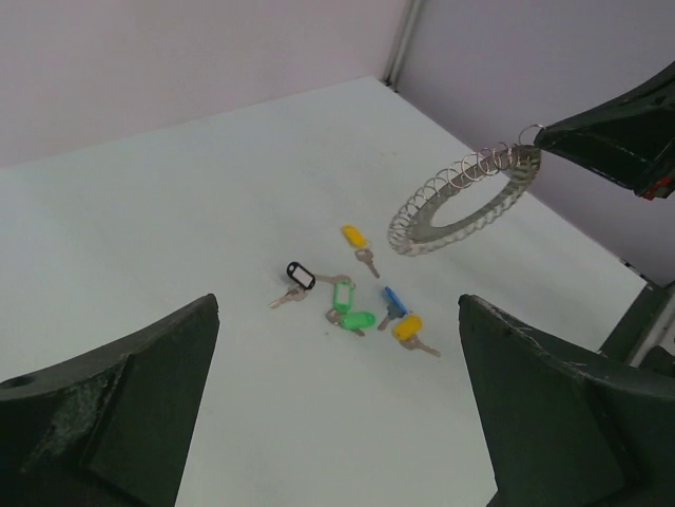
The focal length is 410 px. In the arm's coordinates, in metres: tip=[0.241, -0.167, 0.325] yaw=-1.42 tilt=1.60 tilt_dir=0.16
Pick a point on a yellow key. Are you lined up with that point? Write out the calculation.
Yellow key: pixel (411, 322)
Going straight down, the gripper lands at: (272, 494)
Gap right in the picture ≈ 0.159 m
Gap up in the picture ≈ 0.205 m
Picture right, in the arm's axes = (cos(yaw), sin(yaw)) = (cos(-1.42), sin(-1.42)) = (0.150, -0.989)
Picture up, in the arm's axes = (-sin(yaw), cos(yaw)) = (0.989, 0.150)
Move = gap right × picture right + gap up × picture up = 0.159 × (0.150, -0.989) + 0.205 × (0.989, 0.150) = (0.227, -0.127) m
Goal = tip + move = (0.241, -0.167) + (0.227, -0.127) = (0.468, -0.294) m
Length of the move = √(0.227² + (-0.127)²) = 0.260 m
Lined up (within 0.02 m)? 0.260 ≥ 0.02, so no
